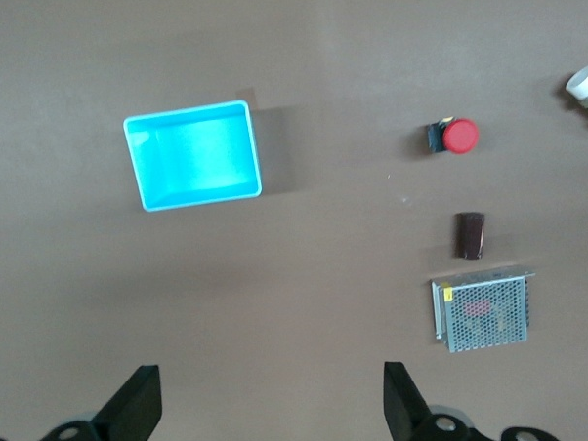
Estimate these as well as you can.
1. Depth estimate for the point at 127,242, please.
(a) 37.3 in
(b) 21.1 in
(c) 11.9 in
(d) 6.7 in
(b) 21.1 in
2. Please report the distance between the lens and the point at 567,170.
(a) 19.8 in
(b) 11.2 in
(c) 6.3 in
(a) 19.8 in
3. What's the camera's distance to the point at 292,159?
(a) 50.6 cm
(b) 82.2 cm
(a) 50.6 cm
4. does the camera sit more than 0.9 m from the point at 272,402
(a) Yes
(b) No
(b) No
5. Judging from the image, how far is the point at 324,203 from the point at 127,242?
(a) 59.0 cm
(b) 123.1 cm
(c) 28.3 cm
(c) 28.3 cm
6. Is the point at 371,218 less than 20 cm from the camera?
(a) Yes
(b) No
(b) No
